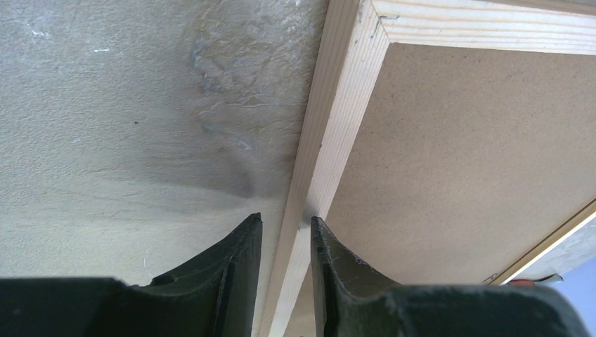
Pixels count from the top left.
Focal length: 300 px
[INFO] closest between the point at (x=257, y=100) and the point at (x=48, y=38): the point at (x=48, y=38)
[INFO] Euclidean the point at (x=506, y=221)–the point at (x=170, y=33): 28.8cm
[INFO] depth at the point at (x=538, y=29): 11.4cm
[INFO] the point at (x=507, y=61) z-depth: 12.8cm
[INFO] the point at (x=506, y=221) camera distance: 26.0cm
